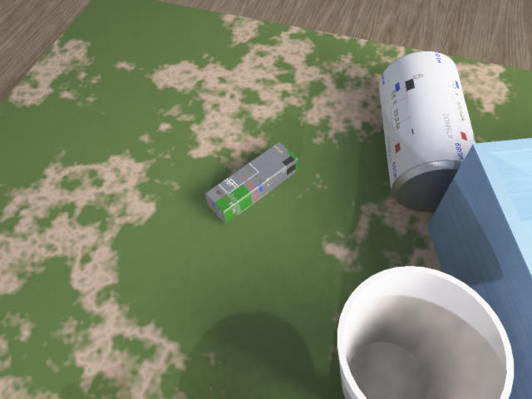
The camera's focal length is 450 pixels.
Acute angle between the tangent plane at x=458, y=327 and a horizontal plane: 82°
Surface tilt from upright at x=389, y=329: 8°
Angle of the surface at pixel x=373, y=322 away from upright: 8°
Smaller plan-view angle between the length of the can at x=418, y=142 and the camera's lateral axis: 87°
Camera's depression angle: 57°
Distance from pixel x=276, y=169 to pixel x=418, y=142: 11.2cm
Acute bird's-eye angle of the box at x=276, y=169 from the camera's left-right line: 41°
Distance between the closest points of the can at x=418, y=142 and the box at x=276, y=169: 7.1cm
